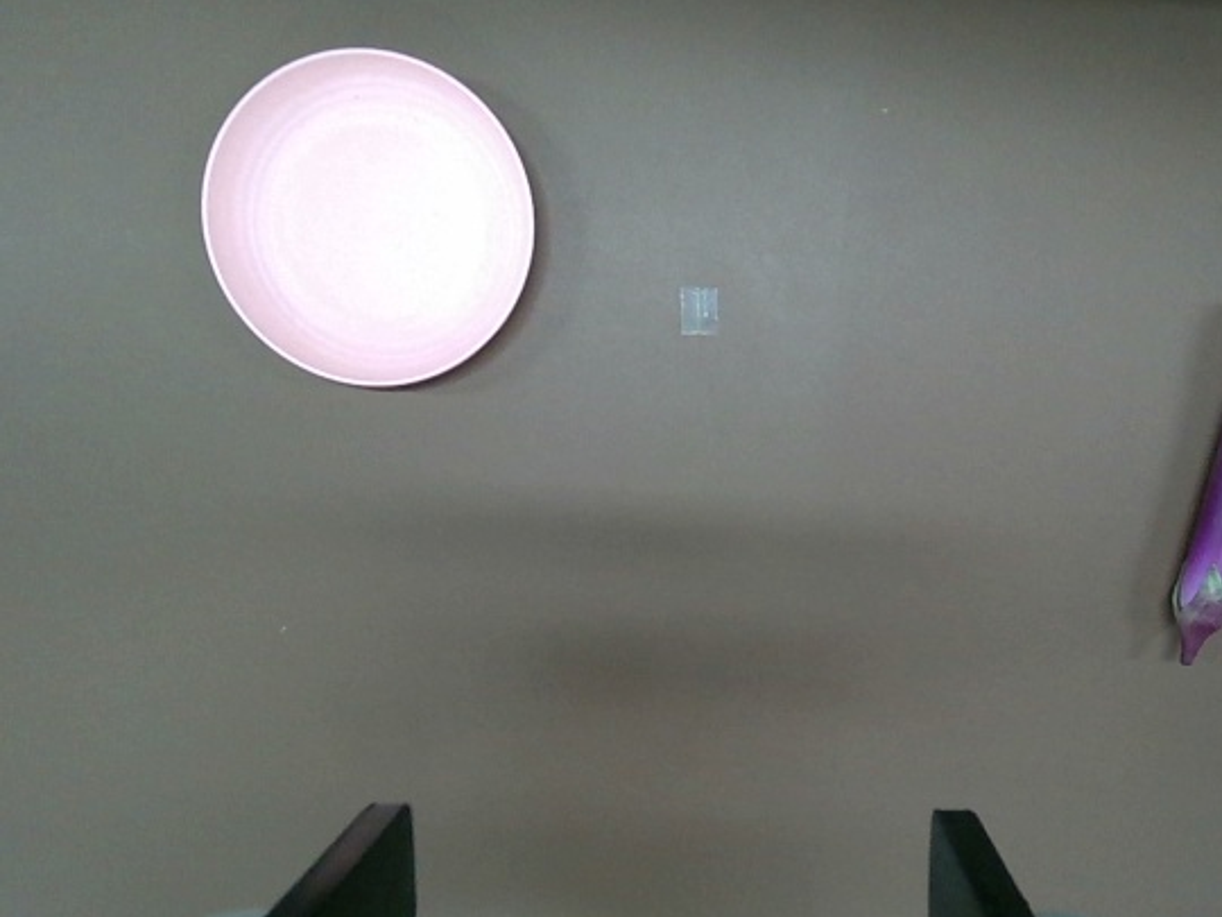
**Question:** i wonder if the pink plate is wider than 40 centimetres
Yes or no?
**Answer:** No.

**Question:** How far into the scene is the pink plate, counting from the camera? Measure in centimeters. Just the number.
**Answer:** 54.4

